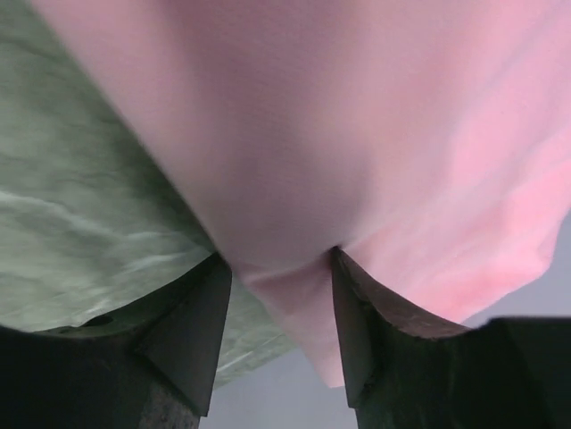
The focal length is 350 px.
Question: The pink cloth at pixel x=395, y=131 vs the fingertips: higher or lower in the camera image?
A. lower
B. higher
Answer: B

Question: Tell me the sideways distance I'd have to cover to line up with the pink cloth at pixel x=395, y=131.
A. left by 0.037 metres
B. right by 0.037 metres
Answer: B

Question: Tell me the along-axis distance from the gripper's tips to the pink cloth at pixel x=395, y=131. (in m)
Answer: 0.007 metres.

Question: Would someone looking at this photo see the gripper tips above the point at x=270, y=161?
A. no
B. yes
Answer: A

